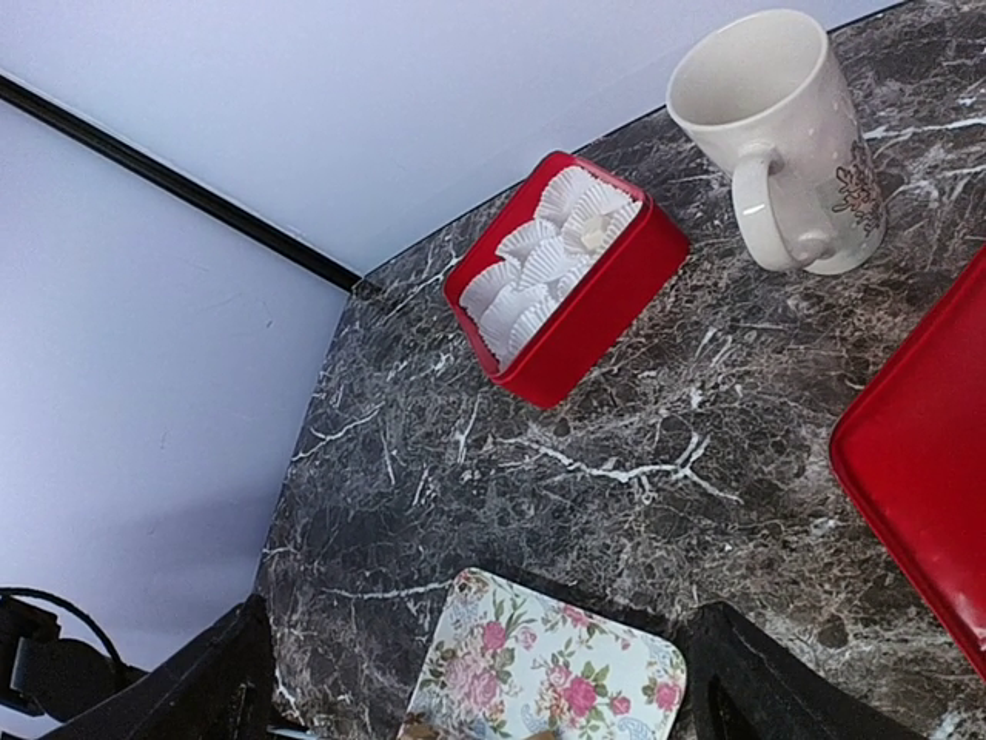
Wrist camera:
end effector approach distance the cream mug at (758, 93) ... 22.5 cm.
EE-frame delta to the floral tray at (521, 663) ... Right: 2.8 cm; down: 23.2 cm; forward: 14.3 cm.
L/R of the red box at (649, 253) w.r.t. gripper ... Right.
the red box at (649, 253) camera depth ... 36.0 cm.
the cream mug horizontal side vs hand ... Right.
